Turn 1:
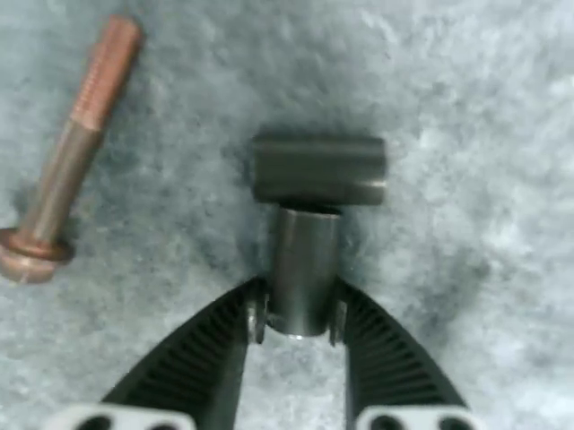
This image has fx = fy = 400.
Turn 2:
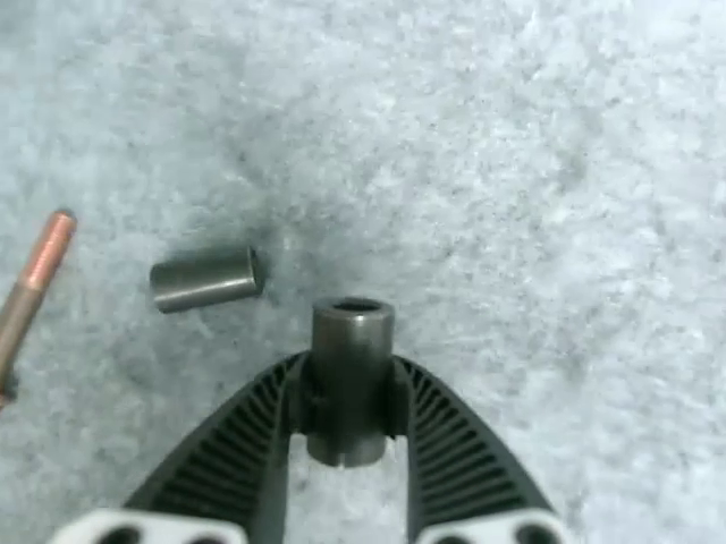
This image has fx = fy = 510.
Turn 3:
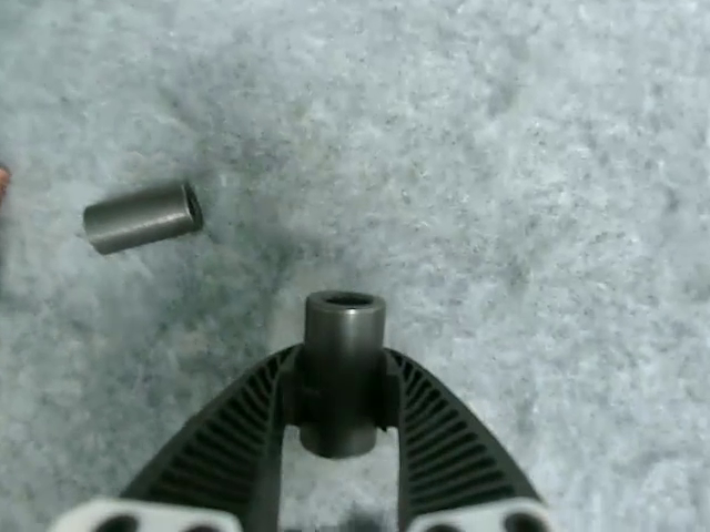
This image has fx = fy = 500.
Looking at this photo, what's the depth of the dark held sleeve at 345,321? 11.3 cm
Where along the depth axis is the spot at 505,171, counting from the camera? 18.1 cm
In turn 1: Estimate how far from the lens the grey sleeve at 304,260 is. 10.0 cm
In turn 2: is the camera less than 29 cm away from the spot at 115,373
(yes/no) Yes
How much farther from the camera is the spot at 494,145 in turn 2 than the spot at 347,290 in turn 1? 8.5 cm
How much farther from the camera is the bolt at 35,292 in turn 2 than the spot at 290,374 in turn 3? 6.1 cm
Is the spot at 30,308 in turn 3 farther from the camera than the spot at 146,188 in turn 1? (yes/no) Yes
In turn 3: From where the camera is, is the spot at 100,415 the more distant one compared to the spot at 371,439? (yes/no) Yes
